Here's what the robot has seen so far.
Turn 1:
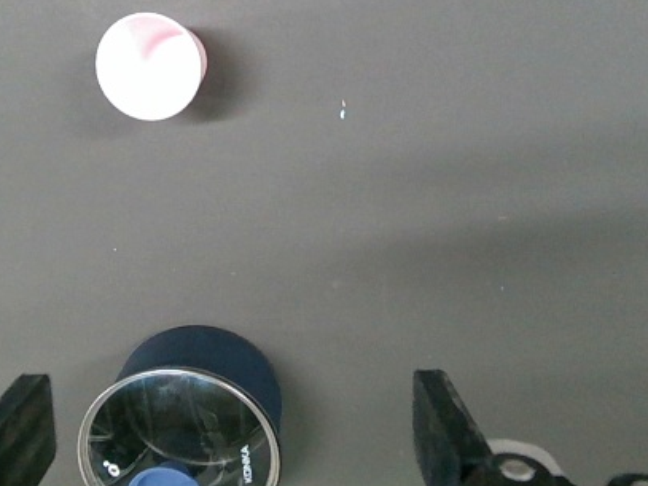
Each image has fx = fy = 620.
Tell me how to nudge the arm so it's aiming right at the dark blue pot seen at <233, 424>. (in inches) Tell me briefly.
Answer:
You'd go 1.0 in left and 7.2 in down.
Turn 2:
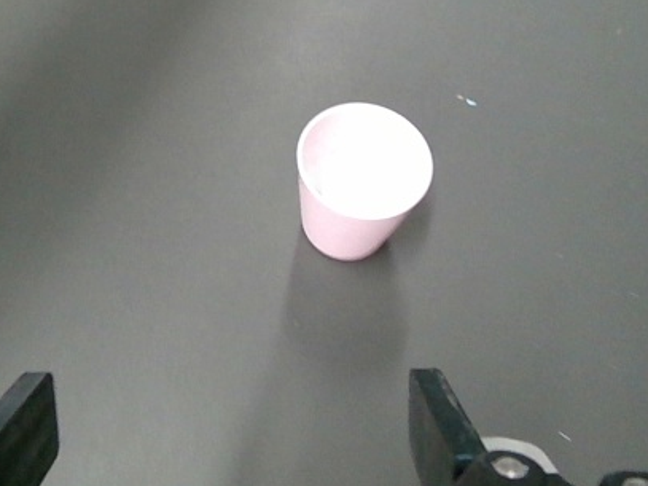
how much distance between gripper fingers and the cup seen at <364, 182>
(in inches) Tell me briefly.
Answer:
9.7 in from the fingertips.
